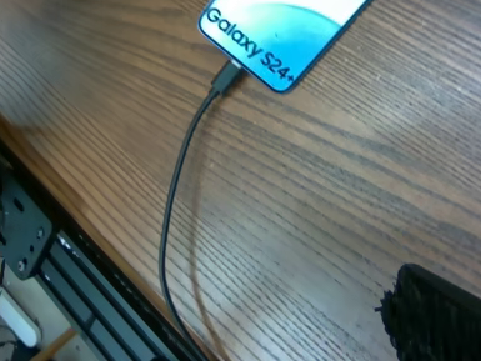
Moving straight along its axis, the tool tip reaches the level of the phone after 207 millimeters.
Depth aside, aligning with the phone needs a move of 50 millimeters to the right and 29 millimeters up.
